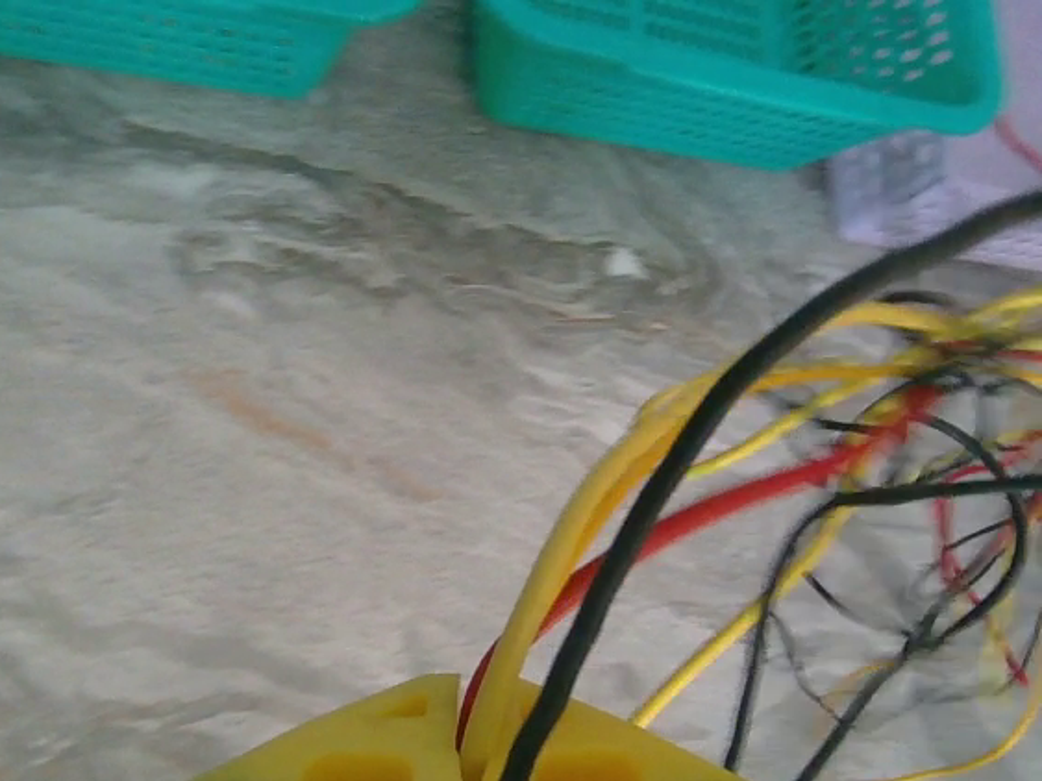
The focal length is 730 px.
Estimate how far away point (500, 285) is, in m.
0.363
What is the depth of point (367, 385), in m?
0.335
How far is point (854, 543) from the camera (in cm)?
39.2
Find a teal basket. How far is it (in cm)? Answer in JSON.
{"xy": [772, 84], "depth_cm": 29.6}
